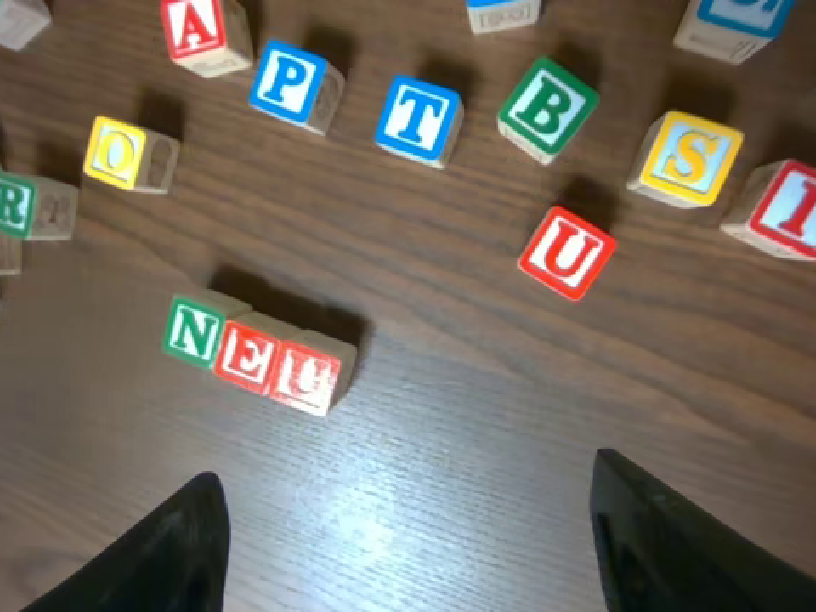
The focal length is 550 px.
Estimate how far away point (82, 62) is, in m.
0.30
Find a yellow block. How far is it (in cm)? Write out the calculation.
Pixel: (118, 138)
Edge pixels: (107, 183), (122, 123)
Size in pixels = √((122 - 107)² + (183 - 123)²) = 62 px
Real size ≈ 3.0 cm
Distance = focal length × real size / size in pixels = 550 × 3.0 / 62 = 26.6 cm
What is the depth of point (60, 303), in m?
0.32
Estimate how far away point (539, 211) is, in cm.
25.7
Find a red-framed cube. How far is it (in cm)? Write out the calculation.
Pixel: (568, 252)
Edge pixels: (536, 234), (599, 274)
Size in pixels = √((599 - 536)² + (274 - 234)²) = 75 px
Real size ≈ 3.1 cm
Distance = focal length × real size / size in pixels = 550 × 3.1 / 75 = 22.7 cm
